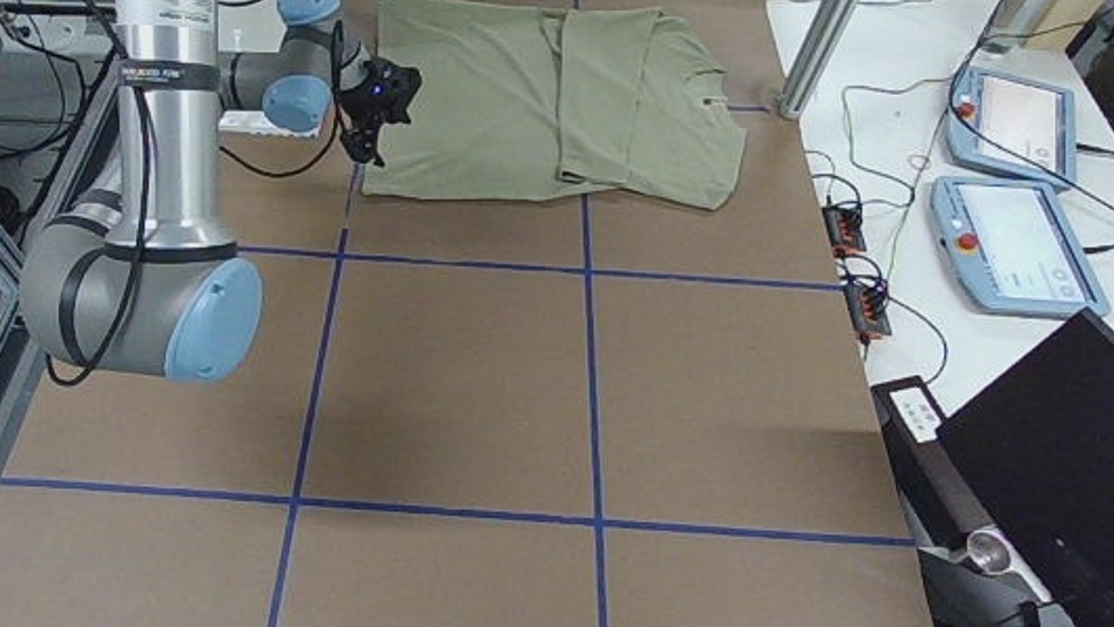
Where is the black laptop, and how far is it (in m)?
(1041, 439), 0.861 m
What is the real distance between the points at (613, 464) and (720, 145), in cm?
65.8
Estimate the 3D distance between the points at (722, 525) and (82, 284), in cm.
81.3
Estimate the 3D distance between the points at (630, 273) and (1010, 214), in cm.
76.7
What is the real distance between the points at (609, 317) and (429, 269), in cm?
29.1
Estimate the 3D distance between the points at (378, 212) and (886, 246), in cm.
90.9
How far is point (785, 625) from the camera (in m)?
0.934
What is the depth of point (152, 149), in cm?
66.1
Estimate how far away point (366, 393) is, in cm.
111.0
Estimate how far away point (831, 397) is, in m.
1.110
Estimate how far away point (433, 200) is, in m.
1.317
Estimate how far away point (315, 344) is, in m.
1.156
